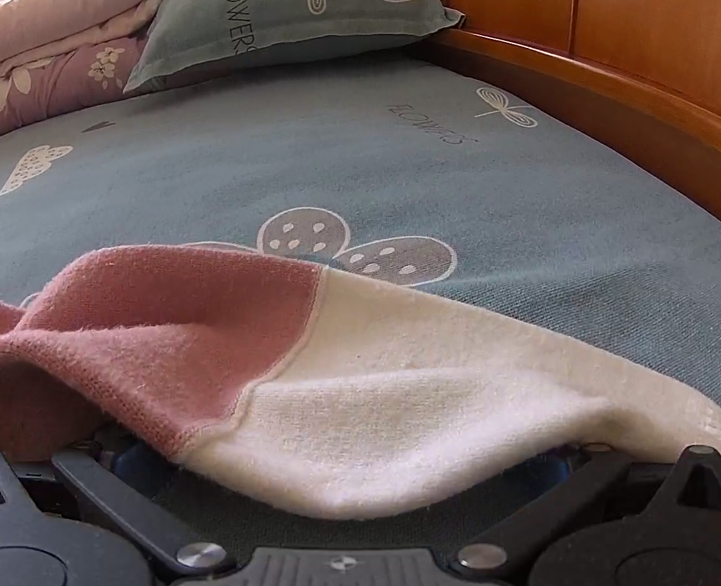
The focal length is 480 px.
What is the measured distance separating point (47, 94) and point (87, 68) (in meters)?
0.07

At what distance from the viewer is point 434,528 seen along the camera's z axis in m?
0.11

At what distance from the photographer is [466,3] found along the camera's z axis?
1.787 ft

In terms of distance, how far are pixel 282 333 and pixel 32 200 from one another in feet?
1.03

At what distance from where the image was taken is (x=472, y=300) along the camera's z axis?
0.20 m

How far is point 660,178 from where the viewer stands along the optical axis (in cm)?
33.0

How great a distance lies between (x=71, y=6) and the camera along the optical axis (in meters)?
0.53

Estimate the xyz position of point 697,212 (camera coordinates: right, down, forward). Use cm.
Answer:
(24.4, -6.0, 27.8)

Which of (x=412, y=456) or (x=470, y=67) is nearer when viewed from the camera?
(x=412, y=456)

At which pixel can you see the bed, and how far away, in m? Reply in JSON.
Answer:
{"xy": [552, 201], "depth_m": 0.282}

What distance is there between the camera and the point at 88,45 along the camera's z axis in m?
0.58

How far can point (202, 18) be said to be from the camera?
0.50m

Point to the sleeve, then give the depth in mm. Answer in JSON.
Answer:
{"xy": [424, 393], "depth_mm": 116}

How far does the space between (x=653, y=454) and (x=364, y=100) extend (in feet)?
1.49

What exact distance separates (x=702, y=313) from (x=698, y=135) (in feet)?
0.58

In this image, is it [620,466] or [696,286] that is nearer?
[620,466]

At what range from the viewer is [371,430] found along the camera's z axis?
0.359ft

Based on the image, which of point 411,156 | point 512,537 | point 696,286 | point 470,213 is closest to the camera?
point 512,537

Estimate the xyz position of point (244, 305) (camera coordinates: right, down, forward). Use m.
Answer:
(-0.035, 0.004, 0.141)
